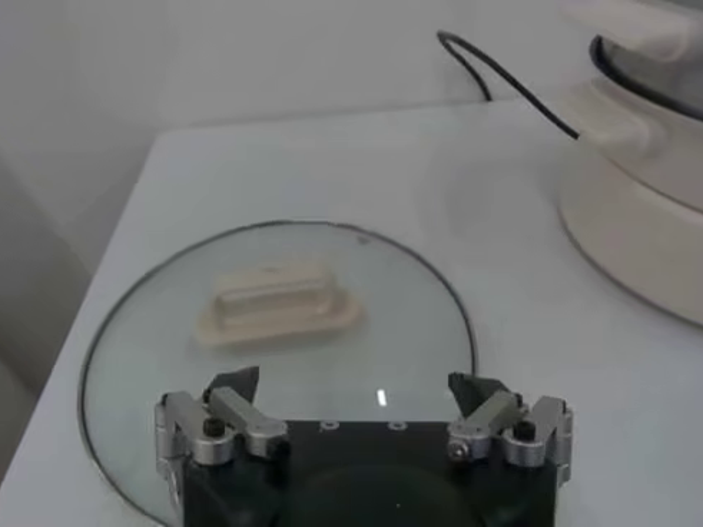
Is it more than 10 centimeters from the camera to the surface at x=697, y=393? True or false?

true

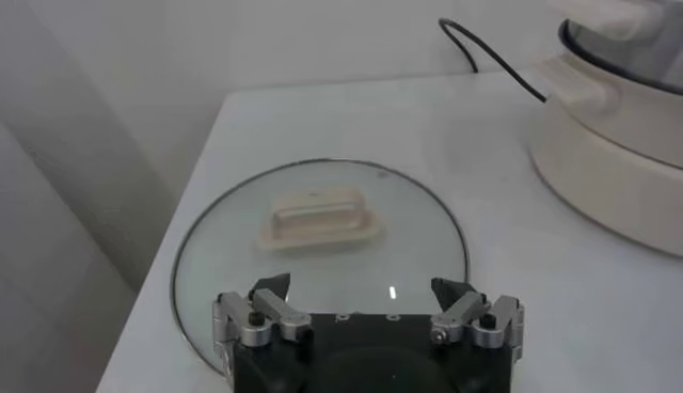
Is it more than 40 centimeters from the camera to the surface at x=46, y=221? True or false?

true

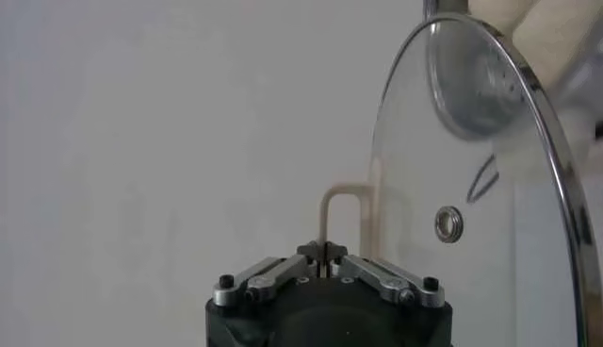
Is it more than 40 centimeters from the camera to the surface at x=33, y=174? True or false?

true

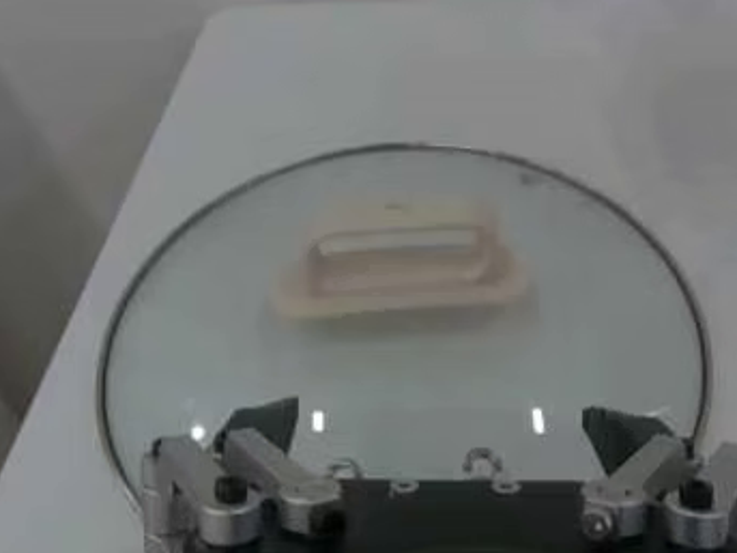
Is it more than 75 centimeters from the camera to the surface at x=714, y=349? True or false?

false

